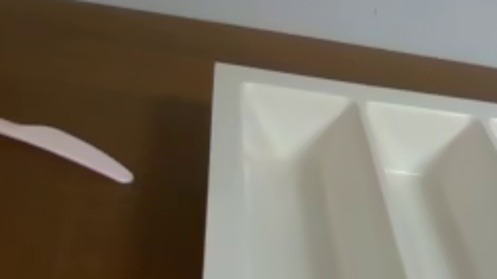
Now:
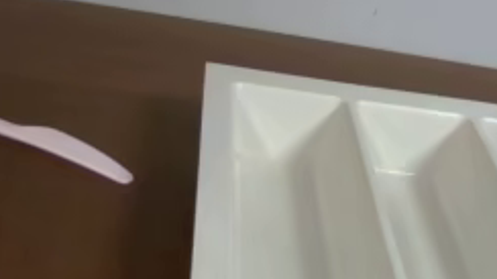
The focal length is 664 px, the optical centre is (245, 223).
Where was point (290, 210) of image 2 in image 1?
[295, 210]
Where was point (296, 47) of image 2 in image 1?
[299, 48]
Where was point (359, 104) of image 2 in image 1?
[368, 105]
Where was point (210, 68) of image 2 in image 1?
[219, 68]
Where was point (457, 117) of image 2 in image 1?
[465, 117]
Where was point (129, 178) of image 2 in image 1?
[130, 177]
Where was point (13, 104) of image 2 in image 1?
[14, 104]
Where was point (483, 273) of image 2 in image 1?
[491, 273]
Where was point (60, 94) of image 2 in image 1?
[63, 94]
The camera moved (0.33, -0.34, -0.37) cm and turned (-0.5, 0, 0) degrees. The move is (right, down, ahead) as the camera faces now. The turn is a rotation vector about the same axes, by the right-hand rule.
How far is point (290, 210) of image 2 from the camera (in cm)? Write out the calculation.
Match in image 1: (295, 210)
Lens distortion: small
Without the rotation = (295, 210) rotated by (0.5, 0, 0) degrees = (295, 204)
Parallax in y = 204 - 210 = -6 px, too small to triangulate
Estimated depth ≈ 40.5 cm
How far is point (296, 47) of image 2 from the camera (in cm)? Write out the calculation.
Match in image 1: (299, 48)
Lens distortion: small
Without the rotation = (299, 48) rotated by (0.5, 0, 0) degrees = (299, 42)
Parallax in y = 42 - 47 = -5 px, too small to triangulate
Estimated depth ≈ 58.1 cm
